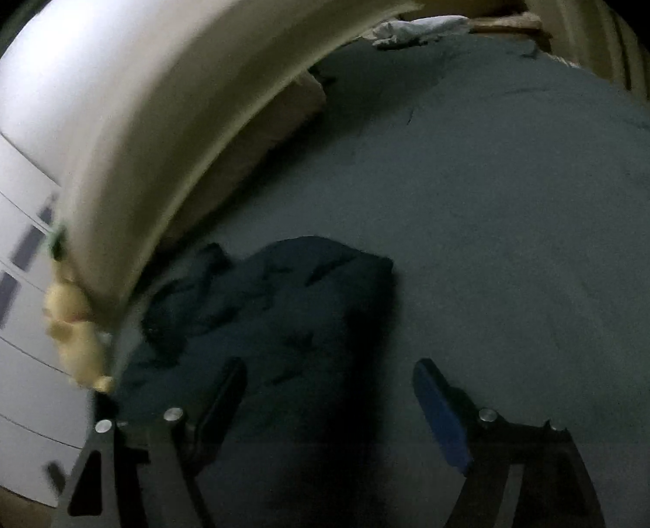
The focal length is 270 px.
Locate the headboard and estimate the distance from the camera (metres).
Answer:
(147, 111), 0.269 metres

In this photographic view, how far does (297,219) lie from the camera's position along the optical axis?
240mm

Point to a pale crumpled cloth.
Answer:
(416, 27)

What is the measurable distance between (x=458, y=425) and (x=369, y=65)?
536 millimetres

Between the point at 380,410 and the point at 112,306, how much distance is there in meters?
0.76

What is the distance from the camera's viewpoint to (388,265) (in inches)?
6.07

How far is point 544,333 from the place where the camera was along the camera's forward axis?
3.29 inches

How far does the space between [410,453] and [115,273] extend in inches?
25.75

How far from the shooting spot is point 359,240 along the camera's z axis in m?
0.18

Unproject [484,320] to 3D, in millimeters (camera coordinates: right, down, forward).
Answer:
(73, 24, 105)

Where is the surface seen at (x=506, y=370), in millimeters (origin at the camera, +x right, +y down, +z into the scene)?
(77, 43, 87)

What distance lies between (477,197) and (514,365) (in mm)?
99

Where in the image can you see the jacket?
(277,311)

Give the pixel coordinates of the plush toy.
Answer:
[73,328]

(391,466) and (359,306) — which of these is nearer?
(391,466)

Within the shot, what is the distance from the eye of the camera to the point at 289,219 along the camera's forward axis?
0.818ft

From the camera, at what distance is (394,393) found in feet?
0.39

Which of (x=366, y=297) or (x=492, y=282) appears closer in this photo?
(x=492, y=282)

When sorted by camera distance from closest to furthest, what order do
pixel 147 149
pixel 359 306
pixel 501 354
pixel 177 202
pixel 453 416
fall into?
pixel 453 416, pixel 501 354, pixel 359 306, pixel 147 149, pixel 177 202

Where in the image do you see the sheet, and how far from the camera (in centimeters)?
(516, 221), 11.7 centimeters

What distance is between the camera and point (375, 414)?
0.387 feet

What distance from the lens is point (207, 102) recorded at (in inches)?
11.00
